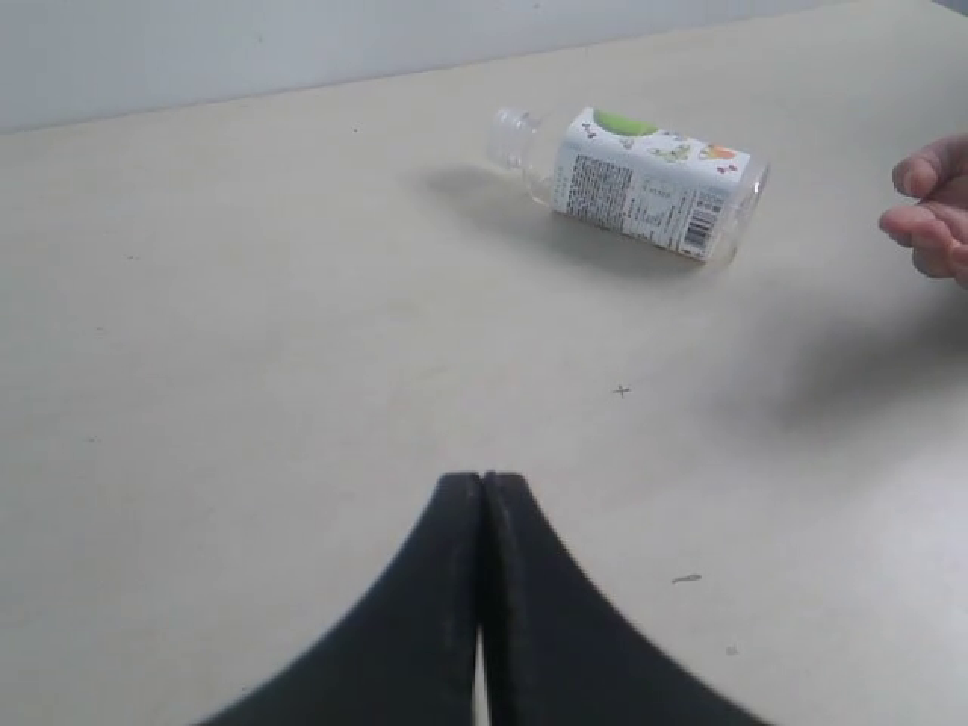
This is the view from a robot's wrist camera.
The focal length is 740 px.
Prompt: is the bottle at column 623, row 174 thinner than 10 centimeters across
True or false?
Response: True

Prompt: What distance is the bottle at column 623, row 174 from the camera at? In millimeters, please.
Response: 459 millimeters

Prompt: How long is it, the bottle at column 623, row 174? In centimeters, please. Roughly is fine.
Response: 18 centimeters

